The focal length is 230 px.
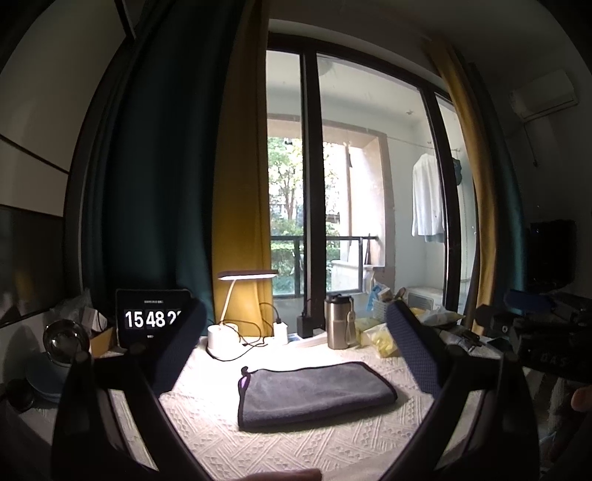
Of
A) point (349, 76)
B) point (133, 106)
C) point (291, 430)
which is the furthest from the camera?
point (349, 76)

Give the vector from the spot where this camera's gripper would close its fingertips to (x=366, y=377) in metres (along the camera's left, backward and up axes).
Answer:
(-0.162, -0.288, -0.274)

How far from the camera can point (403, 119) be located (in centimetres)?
112.5

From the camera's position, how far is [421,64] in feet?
3.171

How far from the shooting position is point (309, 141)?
33.94 inches

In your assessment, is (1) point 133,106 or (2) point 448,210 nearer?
(1) point 133,106

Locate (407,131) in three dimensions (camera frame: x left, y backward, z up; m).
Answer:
(-0.700, -1.151, 0.659)

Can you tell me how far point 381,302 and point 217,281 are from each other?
0.539 metres

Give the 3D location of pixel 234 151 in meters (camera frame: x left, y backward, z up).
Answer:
(0.178, -0.628, 0.262)

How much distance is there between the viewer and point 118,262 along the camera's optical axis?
0.563m

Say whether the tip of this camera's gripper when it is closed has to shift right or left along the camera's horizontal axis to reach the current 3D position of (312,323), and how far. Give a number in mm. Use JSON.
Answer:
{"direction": "right", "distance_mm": 56}

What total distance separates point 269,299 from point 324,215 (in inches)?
15.00

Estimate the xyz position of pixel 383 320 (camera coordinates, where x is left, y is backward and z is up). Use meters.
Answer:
(-0.304, -0.691, -0.278)

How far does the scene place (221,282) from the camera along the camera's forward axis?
0.650 m

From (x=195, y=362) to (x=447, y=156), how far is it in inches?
61.65

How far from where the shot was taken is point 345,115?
3.355 ft

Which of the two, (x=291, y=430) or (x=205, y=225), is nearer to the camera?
(x=291, y=430)

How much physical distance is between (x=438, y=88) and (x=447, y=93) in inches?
4.24

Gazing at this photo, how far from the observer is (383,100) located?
1.072m

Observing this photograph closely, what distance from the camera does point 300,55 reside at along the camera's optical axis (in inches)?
35.57

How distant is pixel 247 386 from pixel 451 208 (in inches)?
50.98

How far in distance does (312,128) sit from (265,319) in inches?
29.98

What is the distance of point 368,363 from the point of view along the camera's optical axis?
508mm

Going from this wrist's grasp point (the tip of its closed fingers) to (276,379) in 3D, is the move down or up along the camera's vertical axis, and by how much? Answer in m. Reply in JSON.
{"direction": "down", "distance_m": 0.284}

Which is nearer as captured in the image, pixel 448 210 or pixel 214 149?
pixel 214 149

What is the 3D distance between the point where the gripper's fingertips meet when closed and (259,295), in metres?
0.580

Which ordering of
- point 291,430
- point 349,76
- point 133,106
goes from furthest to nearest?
point 349,76
point 133,106
point 291,430
